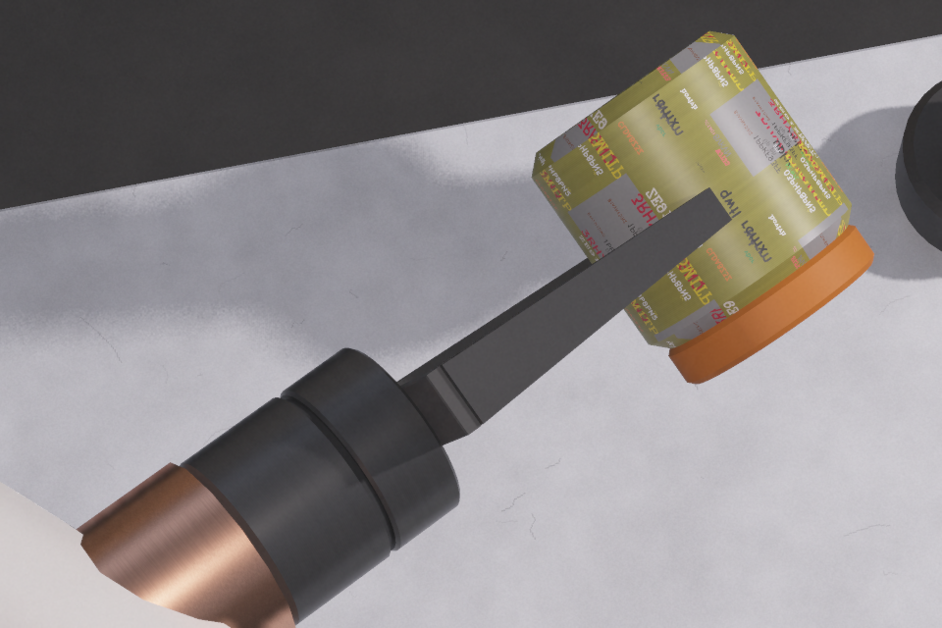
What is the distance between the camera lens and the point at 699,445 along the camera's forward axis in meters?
1.303

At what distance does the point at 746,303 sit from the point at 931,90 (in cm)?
30.9

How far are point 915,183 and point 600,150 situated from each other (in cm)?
29.9

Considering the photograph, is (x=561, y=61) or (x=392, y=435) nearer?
(x=392, y=435)

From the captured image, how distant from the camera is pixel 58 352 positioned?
51.99 inches

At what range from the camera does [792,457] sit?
130.0 centimetres

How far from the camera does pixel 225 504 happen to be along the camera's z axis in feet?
3.289

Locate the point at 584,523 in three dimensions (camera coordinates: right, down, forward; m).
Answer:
(0.045, 0.084, 1.290)

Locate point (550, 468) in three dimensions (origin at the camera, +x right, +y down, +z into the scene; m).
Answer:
(0.032, 0.062, 1.299)

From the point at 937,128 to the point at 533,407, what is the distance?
0.662ft

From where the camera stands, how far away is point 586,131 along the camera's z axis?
41.36 inches

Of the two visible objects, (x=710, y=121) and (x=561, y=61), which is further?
(x=561, y=61)

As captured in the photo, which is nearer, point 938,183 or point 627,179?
point 627,179

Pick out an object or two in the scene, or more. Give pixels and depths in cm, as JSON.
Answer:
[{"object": "jar", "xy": [752, 176], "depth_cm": 104.8}]

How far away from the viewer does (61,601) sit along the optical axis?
97.5cm

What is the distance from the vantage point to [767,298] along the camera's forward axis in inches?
41.30

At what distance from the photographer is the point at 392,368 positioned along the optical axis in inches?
51.84

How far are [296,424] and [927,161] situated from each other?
0.396m
